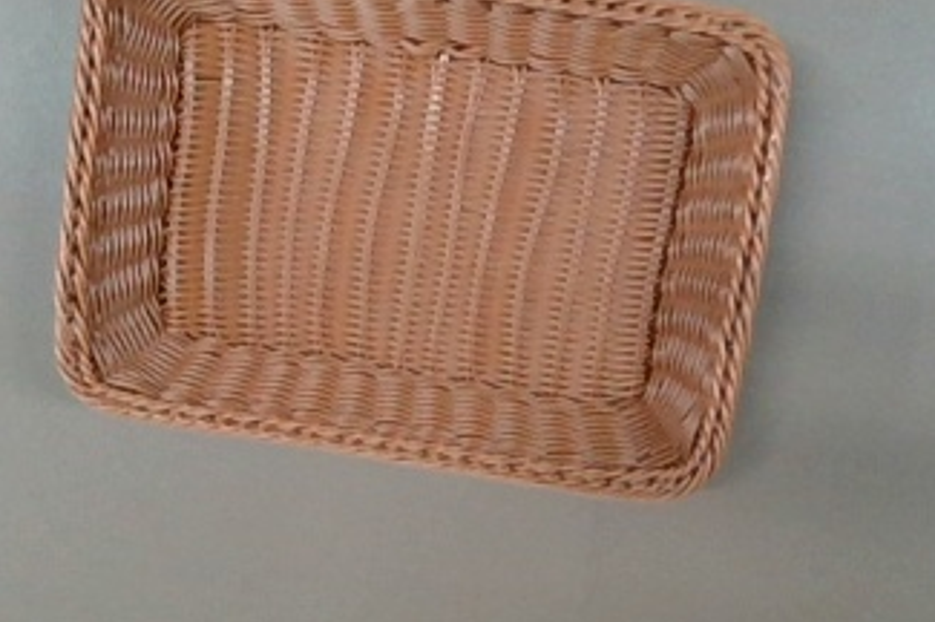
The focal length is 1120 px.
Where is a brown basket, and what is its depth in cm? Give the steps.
Pixel: (404, 208)
Opposite edges: (71, 154), (761, 266)
Apparent size = √((761 − 71)² + (266 − 154)²) = 699 px
Real size ≈ 34.4 cm
Distance = focal length × real size / apparent size = 1120 × 34.4 / 699 = 55.1 cm
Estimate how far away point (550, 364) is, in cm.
61.6
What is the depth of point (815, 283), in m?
0.609
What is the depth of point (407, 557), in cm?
63.8
